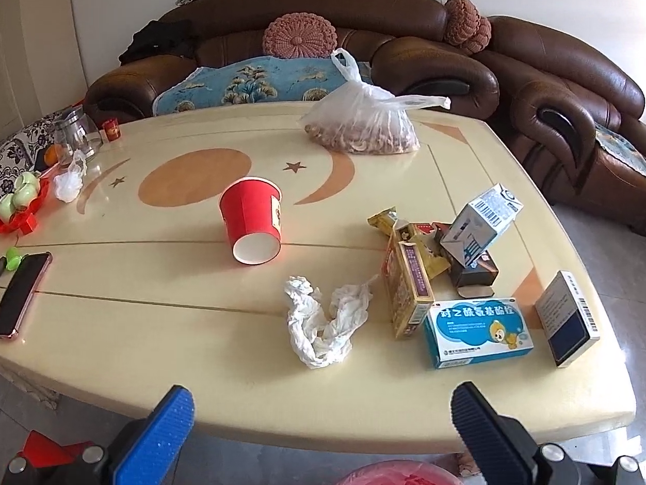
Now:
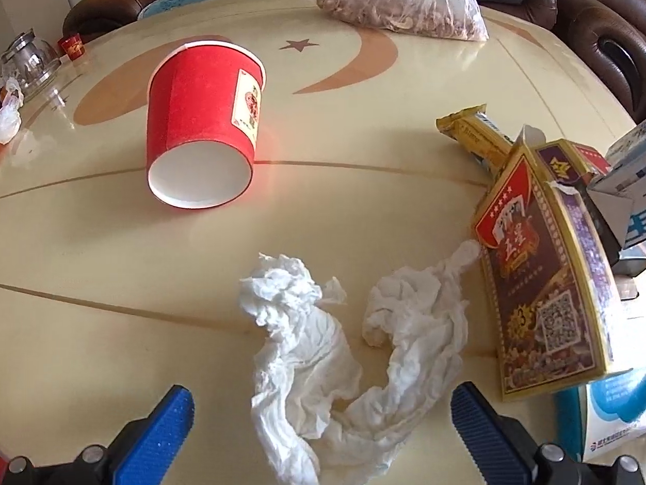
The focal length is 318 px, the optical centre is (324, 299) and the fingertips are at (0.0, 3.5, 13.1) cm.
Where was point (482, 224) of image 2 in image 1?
[383, 266]
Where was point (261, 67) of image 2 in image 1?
[279, 191]
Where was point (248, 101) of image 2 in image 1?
[277, 213]
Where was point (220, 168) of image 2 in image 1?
[266, 245]
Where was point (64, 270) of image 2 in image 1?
[163, 291]
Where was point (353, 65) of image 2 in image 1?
[328, 183]
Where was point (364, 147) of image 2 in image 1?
[332, 235]
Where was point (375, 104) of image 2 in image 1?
[339, 210]
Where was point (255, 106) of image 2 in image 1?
[279, 215]
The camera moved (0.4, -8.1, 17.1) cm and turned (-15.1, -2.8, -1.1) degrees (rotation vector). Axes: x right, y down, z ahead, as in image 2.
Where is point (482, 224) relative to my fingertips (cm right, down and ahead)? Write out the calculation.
Match in image 1: (383, 266)
Lens distortion: too large to triangulate
Depth by eye ≈ 13.7 cm
Right of the camera ≈ 7.6 cm
Down from the camera ≈ -3.6 cm
Offset = (right, down, depth) - fingertips = (7.6, -3.6, 13.7) - (0.0, 3.5, 13.1) = (7.6, -7.1, 0.6) cm
Between the fingers? no
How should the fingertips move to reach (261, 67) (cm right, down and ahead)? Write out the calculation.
Match in image 1: (279, 191)
Lens distortion: too large to triangulate
Depth by eye ≈ 15.7 cm
Right of the camera ≈ -3.9 cm
Down from the camera ≈ -14.4 cm
Offset = (right, down, depth) - fingertips = (-3.9, -14.4, 15.7) - (0.0, 3.5, 13.1) = (-3.9, -17.9, 2.6) cm
Between the fingers? no
